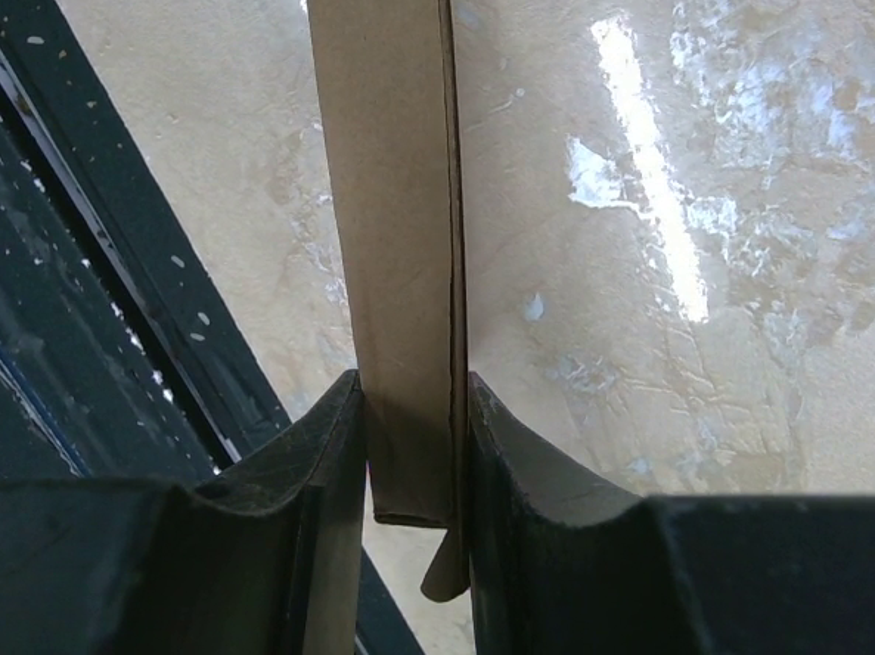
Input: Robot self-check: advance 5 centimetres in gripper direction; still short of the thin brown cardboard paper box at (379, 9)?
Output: no
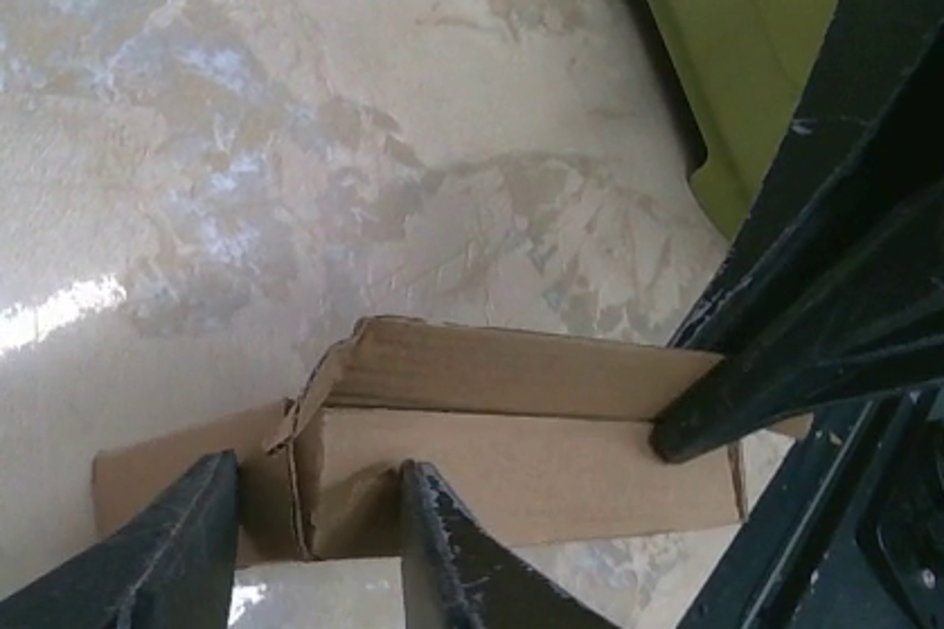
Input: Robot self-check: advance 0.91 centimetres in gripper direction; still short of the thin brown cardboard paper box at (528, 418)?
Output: yes
